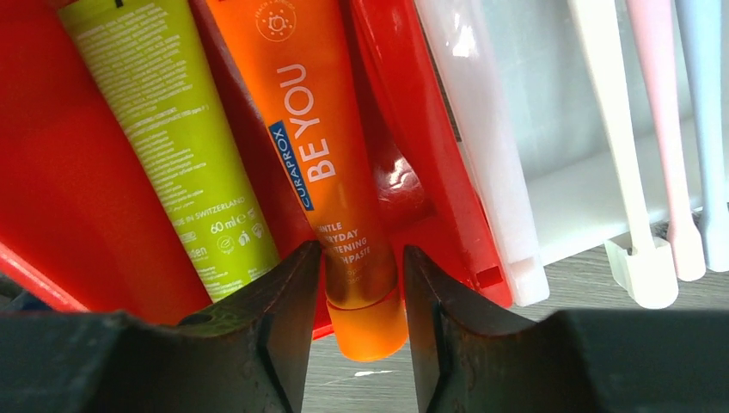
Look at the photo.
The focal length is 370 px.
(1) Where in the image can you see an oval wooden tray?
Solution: There isn't an oval wooden tray in this view.
